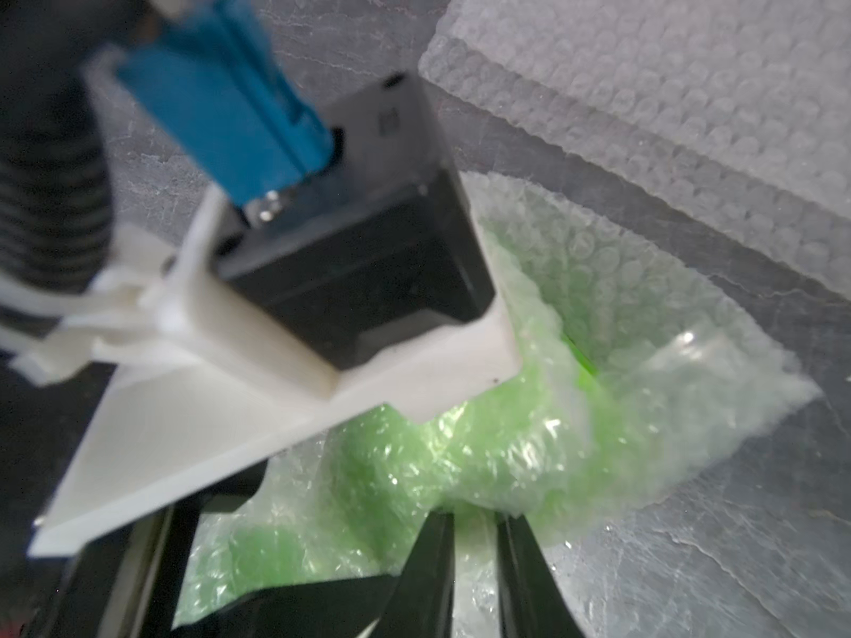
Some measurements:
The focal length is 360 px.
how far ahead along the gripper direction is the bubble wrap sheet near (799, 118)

9.1cm from the fingertips.

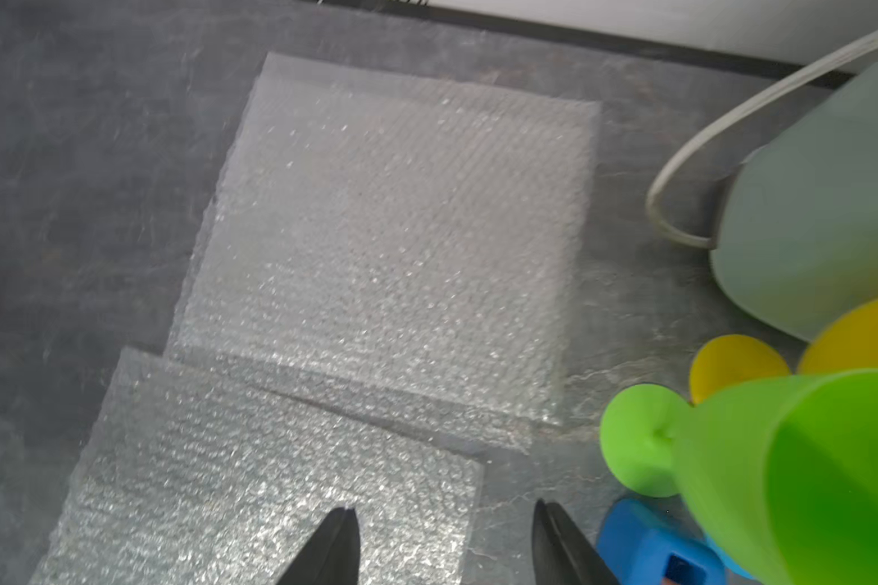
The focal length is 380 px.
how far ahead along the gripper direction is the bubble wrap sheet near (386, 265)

22.6cm from the fingertips.

